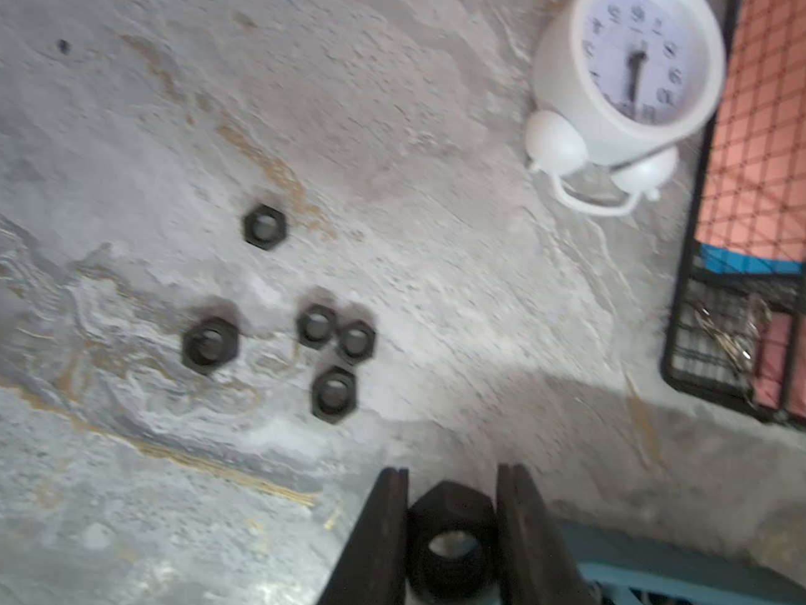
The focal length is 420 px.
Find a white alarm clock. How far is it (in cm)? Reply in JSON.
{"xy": [631, 50], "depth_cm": 21.2}
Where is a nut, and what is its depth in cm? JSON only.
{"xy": [332, 394], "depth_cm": 19.5}
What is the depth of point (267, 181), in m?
0.20
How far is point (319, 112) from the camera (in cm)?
20.4
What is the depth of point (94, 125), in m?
0.18
